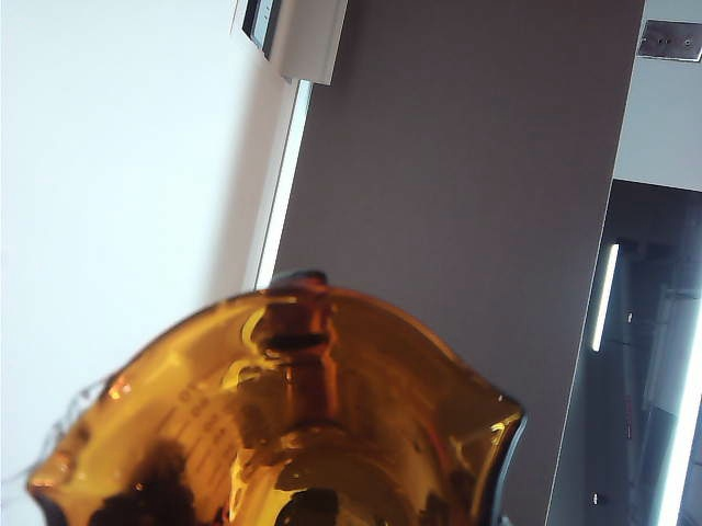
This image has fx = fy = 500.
Operator: How far is the spot at x=143, y=266 from me, looking through this camera?
[A] 59 cm
[B] 149 cm
[C] 94 cm
[D] 37 cm
Robot: [D]
Operator: What's the distance between the spot at x=438, y=214 and the spot at x=642, y=114?
[A] 901 cm
[B] 336 cm
[C] 205 cm
[D] 550 cm
Robot: [C]
Operator: between the spot at x=635, y=357 and the spot at x=179, y=144 which is further from camera
[A] the spot at x=635, y=357
[B] the spot at x=179, y=144
Robot: [A]
Operator: Looking at this photo, what's the depth of the spot at x=182, y=61?
[A] 74 cm
[B] 293 cm
[C] 147 cm
[D] 37 cm
Robot: [D]
Operator: I'd like the distance from the camera to the spot at x=438, y=214.
[A] 107 cm
[B] 51 cm
Robot: [B]
Operator: Who is nearer to the camera, the spot at x=412, y=150 or the spot at x=642, y=114?
[A] the spot at x=642, y=114
[B] the spot at x=412, y=150
Robot: [B]
Operator: What is the Euclidean distance between the spot at x=635, y=357 and the spot at x=143, y=266?
[A] 479 cm
[B] 737 cm
Robot: [A]
